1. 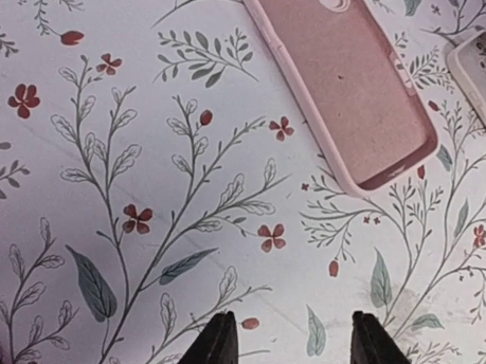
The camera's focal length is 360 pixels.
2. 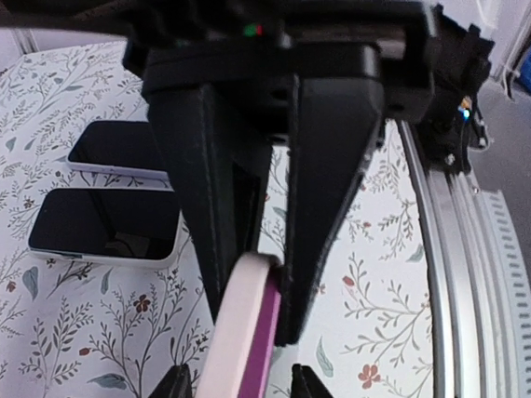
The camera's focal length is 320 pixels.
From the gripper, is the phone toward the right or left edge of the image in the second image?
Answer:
left
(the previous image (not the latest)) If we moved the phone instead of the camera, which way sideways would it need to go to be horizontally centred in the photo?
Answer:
left
